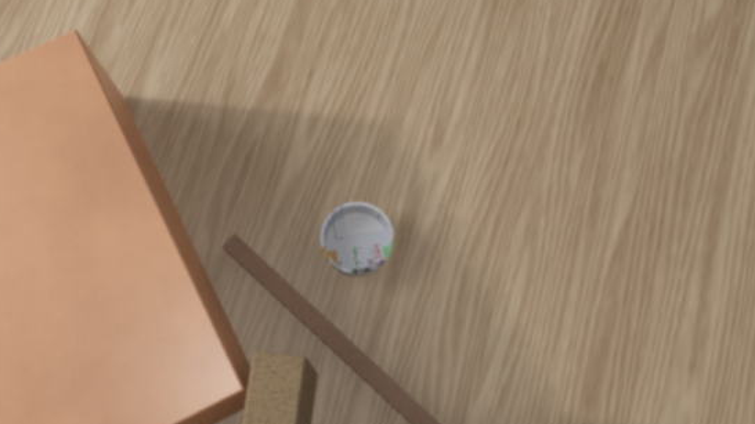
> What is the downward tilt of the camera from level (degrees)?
75°
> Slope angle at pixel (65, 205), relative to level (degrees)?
0°
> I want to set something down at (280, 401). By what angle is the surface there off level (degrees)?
0°
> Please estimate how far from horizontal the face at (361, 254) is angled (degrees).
0°
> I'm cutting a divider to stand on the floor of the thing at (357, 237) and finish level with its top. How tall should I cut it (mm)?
12 millimeters
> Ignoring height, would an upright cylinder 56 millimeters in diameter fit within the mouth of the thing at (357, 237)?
no
